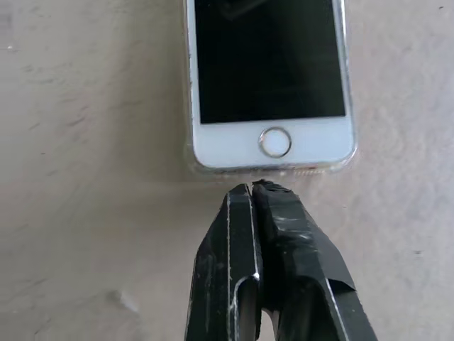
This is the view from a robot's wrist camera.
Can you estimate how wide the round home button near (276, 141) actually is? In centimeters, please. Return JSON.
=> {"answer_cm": 1.1}
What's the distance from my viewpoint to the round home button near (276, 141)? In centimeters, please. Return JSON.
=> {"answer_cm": 9.6}
